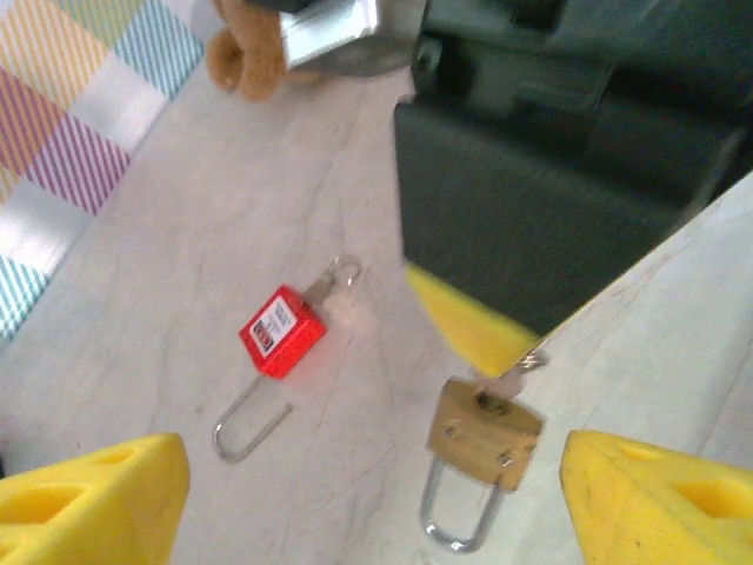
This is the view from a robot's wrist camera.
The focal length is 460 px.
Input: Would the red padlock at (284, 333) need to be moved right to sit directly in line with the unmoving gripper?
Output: yes
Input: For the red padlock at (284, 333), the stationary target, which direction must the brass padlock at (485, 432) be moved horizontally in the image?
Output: left
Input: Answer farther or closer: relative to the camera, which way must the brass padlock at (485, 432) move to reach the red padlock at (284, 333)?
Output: farther
